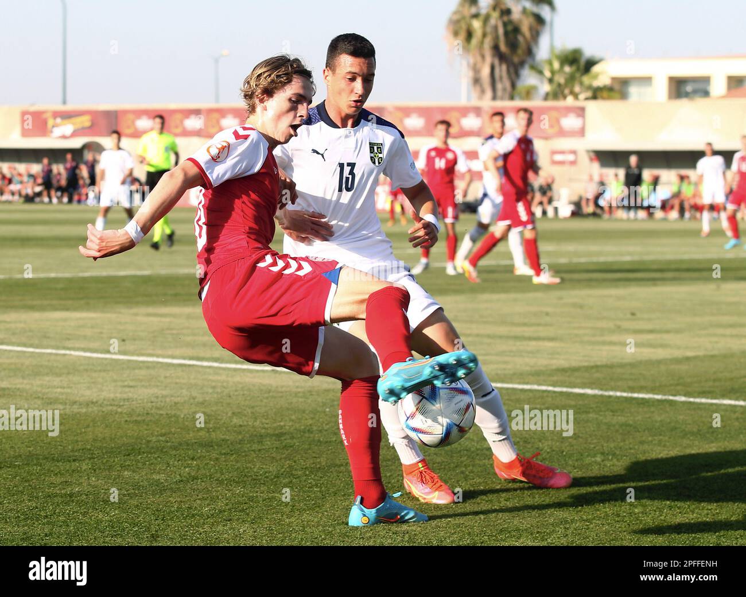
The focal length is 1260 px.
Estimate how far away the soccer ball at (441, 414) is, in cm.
481.6
